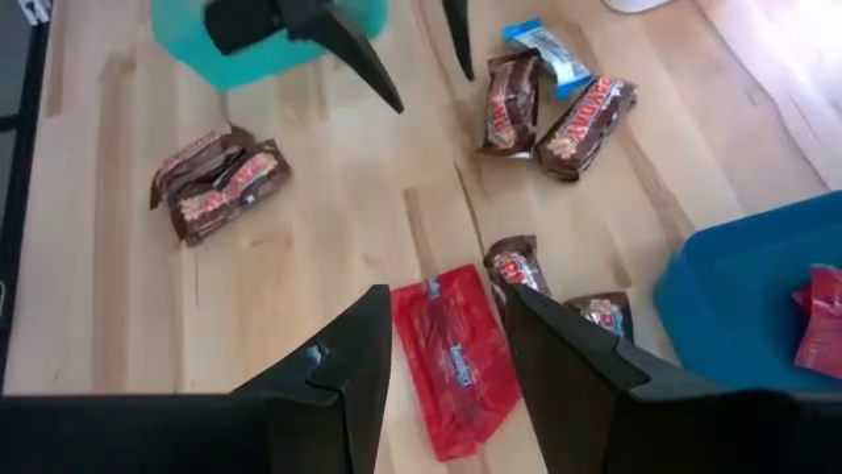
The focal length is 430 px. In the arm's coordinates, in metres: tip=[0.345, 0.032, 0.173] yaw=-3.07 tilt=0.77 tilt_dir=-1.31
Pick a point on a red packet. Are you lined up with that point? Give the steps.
Red packet: pixel (449, 329)
Spot straight below the gripper: (488, 369)
Error right in the picture ≈ -0.023 m
Error up in the picture ≈ 0.025 m
Picture right, in the arm's axes = (cos(yaw), sin(yaw)) = (cos(-3.07), sin(-3.07)) = (-0.997, -0.072)
Picture up, in the arm's axes = (-sin(yaw), cos(yaw)) = (0.072, -0.997)
Move = error right · picture right + error up · picture up = -0.023 · (-0.997, -0.072) + 0.025 · (0.072, -0.997) = (0.025, -0.023) m
Target = tip + move = (0.345, 0.032) + (0.025, -0.023) = (0.370, 0.009) m
Distance to move = √(0.025² + (-0.023)²) = 0.034 m
Lined up (within 0.02 m)? 0.034 ≥ 0.02, so no
